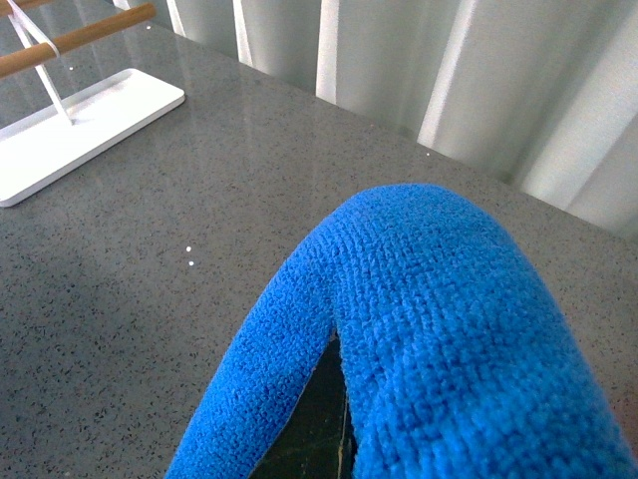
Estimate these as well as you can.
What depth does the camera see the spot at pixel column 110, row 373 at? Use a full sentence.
Along the camera's viewing axis, the spot at pixel column 110, row 373 is 11.5 inches out.
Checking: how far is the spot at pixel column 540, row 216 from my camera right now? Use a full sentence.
From where the picture was taken, the spot at pixel column 540, row 216 is about 16.4 inches away.
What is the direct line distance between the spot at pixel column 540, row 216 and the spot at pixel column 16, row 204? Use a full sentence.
In the real scene, the spot at pixel column 540, row 216 and the spot at pixel column 16, row 204 are separated by 21.3 inches, point to point.
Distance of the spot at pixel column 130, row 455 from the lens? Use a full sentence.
The spot at pixel column 130, row 455 appears at a camera distance of 10.1 inches.
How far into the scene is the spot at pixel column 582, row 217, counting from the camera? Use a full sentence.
The depth at the spot at pixel column 582, row 217 is 16.6 inches.
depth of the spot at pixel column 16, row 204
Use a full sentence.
Looking through the camera, the spot at pixel column 16, row 204 is about 15.7 inches away.
